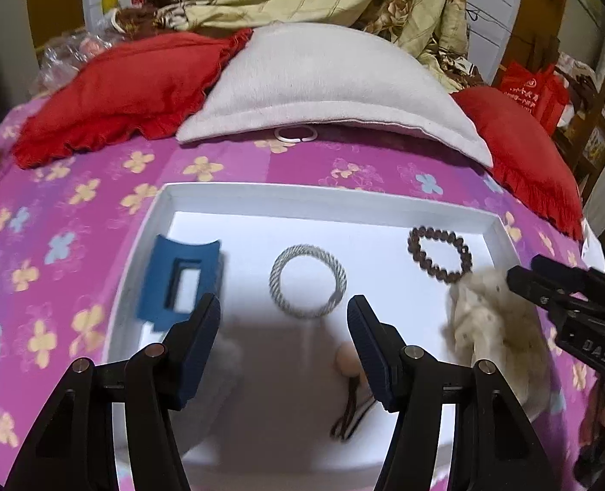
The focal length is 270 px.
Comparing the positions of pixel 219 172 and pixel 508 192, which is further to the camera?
pixel 508 192

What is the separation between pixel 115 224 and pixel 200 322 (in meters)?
0.18

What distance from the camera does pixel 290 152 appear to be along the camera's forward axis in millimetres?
285

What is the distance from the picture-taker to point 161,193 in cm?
18.5

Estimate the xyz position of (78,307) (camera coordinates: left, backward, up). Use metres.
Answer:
(0.178, -0.151, -0.052)

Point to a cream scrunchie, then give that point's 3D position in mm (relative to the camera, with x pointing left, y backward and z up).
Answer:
(497, 330), at (-147, -151, -64)

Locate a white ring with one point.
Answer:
(295, 133)

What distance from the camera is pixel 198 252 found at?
0.17 metres

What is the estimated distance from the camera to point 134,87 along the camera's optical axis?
24.8cm

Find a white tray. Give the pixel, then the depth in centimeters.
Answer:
(329,195), 21.3 centimeters

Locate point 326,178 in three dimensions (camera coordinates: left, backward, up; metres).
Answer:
(-0.025, -0.268, 0.069)

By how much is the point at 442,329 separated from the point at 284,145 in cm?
25.0

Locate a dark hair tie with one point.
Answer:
(348,407)

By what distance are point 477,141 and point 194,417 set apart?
446mm

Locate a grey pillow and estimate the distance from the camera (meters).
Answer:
(329, 85), 0.256 meters

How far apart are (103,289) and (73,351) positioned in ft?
0.19

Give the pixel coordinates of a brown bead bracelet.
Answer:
(439, 255)

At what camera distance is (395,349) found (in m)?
0.08

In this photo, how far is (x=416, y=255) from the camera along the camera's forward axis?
0.723 ft

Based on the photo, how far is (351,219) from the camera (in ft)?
0.76

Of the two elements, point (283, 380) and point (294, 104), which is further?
point (294, 104)

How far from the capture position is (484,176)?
12.52 inches

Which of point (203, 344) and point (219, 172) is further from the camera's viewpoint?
point (219, 172)
